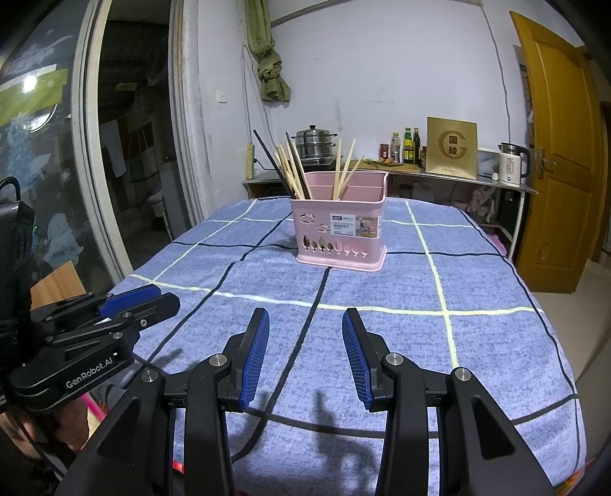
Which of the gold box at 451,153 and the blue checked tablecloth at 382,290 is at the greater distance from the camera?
the gold box
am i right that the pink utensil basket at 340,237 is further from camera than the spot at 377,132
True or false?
false
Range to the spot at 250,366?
8.0 cm
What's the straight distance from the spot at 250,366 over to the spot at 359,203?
27.8 cm
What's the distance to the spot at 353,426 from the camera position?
15.2 cm
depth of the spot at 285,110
160.2 cm
